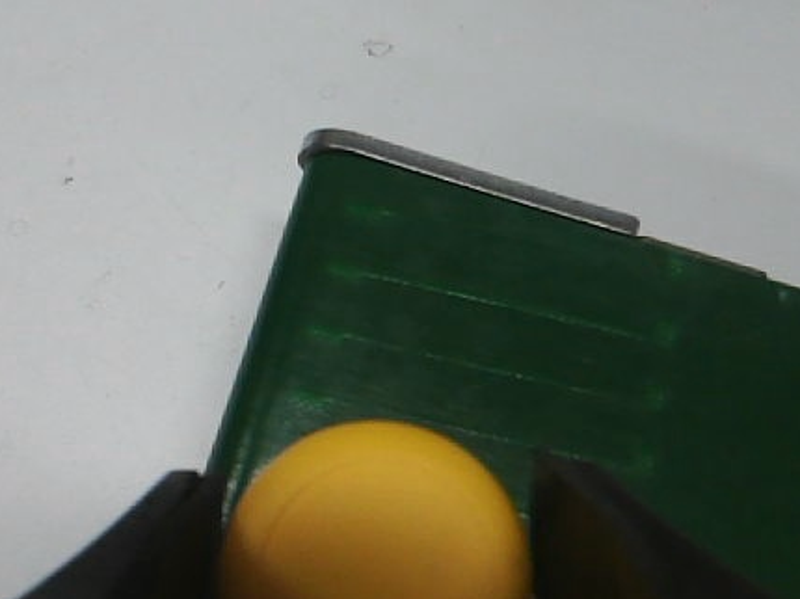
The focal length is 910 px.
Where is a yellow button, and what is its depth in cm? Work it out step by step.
Pixel: (376, 564)
Edge pixels: (222, 586), (529, 586)
Size in the image = 529 - 222 = 307 px
Real size ≈ 3.8 cm
Distance from the camera = focal length × real size / size in the image = 910 × 3.8 / 307 = 11.3 cm
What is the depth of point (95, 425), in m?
0.258
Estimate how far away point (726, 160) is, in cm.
30.6
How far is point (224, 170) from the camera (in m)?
0.284
